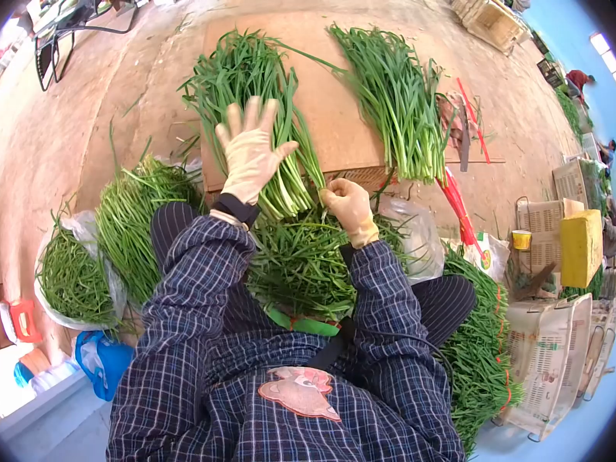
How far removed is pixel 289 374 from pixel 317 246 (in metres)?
0.380

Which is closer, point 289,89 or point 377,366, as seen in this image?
point 377,366

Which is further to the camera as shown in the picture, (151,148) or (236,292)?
(151,148)

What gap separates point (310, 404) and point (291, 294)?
1.356 feet

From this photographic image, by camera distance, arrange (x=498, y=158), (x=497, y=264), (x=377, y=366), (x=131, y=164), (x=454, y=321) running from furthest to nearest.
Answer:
(x=497, y=264)
(x=131, y=164)
(x=498, y=158)
(x=454, y=321)
(x=377, y=366)

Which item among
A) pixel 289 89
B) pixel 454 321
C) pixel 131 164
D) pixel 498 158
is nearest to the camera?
pixel 454 321

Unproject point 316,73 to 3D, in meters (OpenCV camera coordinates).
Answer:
(0.024, -0.395, 0.495)

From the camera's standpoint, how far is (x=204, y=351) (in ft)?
0.846

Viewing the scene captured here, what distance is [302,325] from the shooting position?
1.885 ft

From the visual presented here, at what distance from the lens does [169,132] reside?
0.814m

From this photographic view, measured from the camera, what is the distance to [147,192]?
64.6cm

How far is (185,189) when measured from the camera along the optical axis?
0.702m

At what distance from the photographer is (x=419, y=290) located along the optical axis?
50.0 cm

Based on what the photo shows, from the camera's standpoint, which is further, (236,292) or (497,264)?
(497,264)

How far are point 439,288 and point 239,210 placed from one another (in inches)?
17.27

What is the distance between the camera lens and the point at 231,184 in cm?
34.1

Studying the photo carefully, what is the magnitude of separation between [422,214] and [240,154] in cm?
54.0

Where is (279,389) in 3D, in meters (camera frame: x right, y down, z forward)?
(-0.029, 0.168, 0.209)

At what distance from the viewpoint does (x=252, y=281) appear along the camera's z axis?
685mm

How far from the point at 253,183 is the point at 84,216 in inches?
32.43

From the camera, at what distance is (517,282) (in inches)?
41.32

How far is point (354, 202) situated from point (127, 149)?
1.017 meters

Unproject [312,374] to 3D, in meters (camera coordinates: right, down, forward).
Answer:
(0.007, 0.186, 0.267)
